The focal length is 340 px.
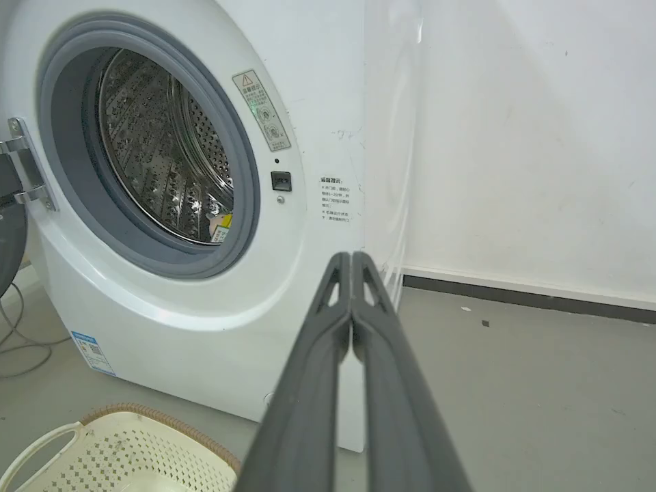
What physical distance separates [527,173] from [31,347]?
127.3cm

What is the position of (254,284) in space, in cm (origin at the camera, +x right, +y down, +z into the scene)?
(-10.0, 5.3, 46.8)

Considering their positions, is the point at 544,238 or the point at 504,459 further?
the point at 544,238

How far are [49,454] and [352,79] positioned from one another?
2.625ft

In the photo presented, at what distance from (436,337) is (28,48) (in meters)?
0.878

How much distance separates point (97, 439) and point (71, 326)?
260mm

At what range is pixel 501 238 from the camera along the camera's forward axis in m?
0.817

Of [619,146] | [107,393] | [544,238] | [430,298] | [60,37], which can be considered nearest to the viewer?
[60,37]

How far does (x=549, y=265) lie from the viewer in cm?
80.5

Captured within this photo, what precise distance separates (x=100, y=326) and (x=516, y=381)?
824 millimetres

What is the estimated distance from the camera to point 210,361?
1.840 ft

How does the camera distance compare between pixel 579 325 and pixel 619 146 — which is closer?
pixel 619 146

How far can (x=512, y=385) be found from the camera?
0.676 m

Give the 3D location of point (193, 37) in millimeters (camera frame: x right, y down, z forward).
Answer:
(-132, -206, 333)

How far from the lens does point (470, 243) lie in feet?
2.787

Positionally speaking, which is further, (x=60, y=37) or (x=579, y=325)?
(x=579, y=325)

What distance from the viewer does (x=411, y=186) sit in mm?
834

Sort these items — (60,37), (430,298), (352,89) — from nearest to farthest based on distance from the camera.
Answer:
(352,89)
(60,37)
(430,298)

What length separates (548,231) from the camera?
77.0 cm

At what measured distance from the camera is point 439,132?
2.473ft

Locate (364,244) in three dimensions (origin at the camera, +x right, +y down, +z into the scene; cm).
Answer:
(3.9, -0.1, 35.3)

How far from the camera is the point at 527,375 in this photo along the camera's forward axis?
693 millimetres

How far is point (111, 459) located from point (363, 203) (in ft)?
1.876
